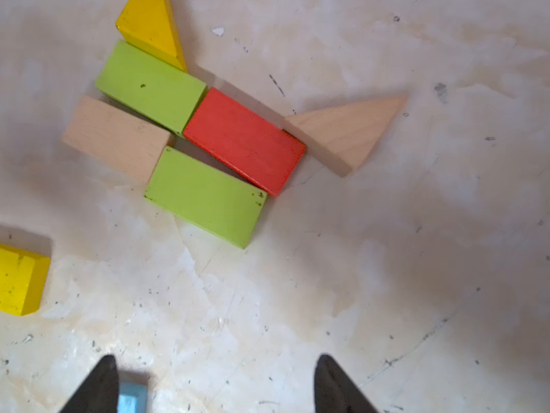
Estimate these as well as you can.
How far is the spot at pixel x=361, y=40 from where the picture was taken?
206 mm
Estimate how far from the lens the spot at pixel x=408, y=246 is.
197 mm
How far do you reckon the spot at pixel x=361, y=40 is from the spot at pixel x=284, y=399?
185 mm
